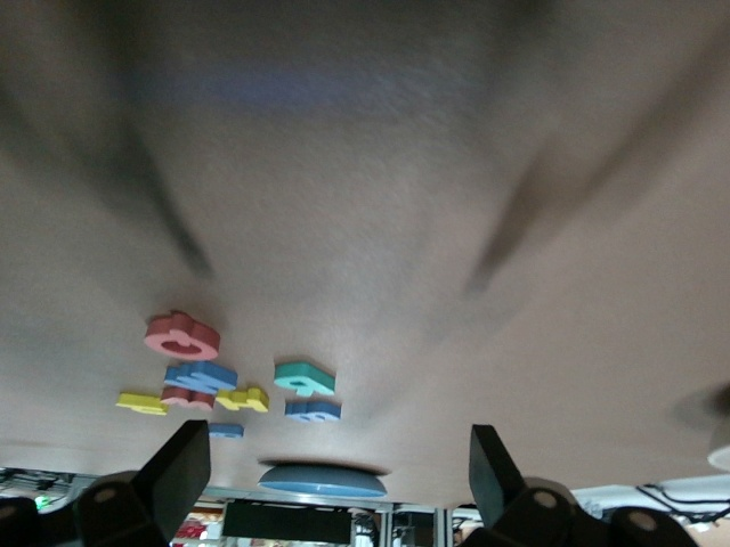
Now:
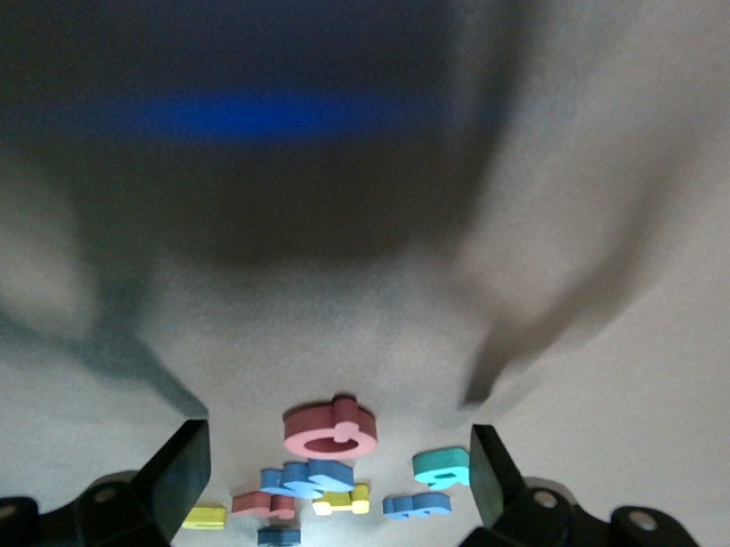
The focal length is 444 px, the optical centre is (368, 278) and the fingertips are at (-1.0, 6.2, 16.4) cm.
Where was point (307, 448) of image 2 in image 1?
[163, 347]
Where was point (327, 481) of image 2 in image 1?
[209, 379]
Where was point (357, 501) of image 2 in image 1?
[250, 400]
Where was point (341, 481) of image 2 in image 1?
[222, 380]
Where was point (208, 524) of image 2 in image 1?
[151, 409]
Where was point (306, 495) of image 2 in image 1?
[203, 390]
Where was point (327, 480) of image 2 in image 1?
[208, 378]
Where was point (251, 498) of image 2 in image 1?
[173, 389]
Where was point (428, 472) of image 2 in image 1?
[282, 378]
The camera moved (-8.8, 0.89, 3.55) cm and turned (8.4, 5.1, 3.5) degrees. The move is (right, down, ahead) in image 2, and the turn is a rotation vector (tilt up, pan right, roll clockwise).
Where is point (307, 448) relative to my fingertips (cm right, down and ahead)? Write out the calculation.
Same point in image 1: (163, 347)
Lens distortion: small
Corrected for the turn = (163, 347) rotated by (-8.4, -5.1, -3.5) degrees = (111, 436)
Parallax in x = 111 − 307 = -196 px
Pixels from centre = 111 − 368 = -257 px
Depth = (focal length × move right − pixels from centre × move ahead) ÷ parallax = (444 × (-8.8) − (-257) × 3.55) ÷ (-196) = (-3907.2 − (-912.35)) ÷ (-196) = -2994.85 ÷ (-196) = 15.3 cm
Right of the camera = (x − centre x) × depth ÷ focal length = (307 − 368) × 15.3 ÷ 444 = -2.1 cm
Down from the camera = (y − centre y) × depth ÷ focal length = (448 − 278) × 15.3 ÷ 444 = 5.9 cm
Offset = (right, down, depth) − fingertips = (-2.1, 5.9, 15.3) − (-1.0, 6.2, 16.4) = (-1.1, -0.3, -1.1) cm
Between the fingers? yes
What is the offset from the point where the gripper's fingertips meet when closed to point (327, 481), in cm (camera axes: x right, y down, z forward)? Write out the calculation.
Same point in image 1: (209, 379)
Lens distortion: small
Corrected for the turn = (209, 379) rotated by (-8.4, -5.1, -3.5) degrees = (163, 468)
Parallax in x = 163 − 327 = -164 px
Pixels from centre = 163 − 368 = -205 px
Depth = (focal length × move right − pixels from centre × move ahead) ÷ parallax = (444 × (-8.8) − (-205) × 3.55) ÷ (-164) = (-3907.2 − (-727.75)) ÷ (-164) = -3179.45 ÷ (-164) = 19.4 cm
Right of the camera = (x − centre x) × depth ÷ focal length = (327 − 368) × 19.4 ÷ 444 = -1.8 cm
Down from the camera = (y − centre y) × depth ÷ focal length = (481 − 278) × 19.4 ÷ 444 = 8.9 cm
Offset = (right, down, depth) − fingertips = (-1.8, 8.9, 19.4) − (-1.0, 6.2, 16.4) = (-0.8, 2.7, 3.0) cm
Between the fingers? no
